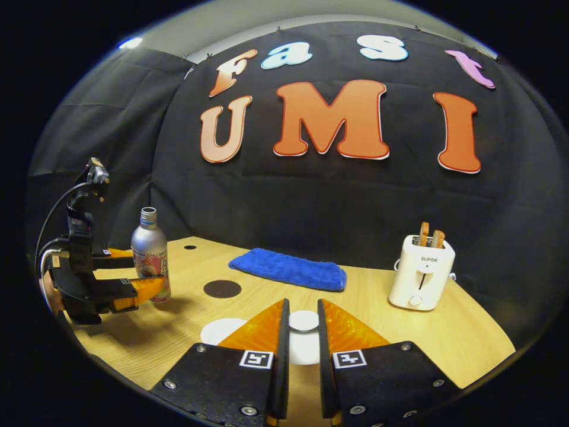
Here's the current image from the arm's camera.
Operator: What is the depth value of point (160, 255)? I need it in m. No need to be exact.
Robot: 0.27 meters
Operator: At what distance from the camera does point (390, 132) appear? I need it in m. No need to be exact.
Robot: 0.45 meters
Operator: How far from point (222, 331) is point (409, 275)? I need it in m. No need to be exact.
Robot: 0.38 meters
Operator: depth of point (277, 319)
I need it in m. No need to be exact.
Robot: 0.11 meters
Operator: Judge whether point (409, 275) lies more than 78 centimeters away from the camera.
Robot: No
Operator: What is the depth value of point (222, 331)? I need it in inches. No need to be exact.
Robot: 8 inches
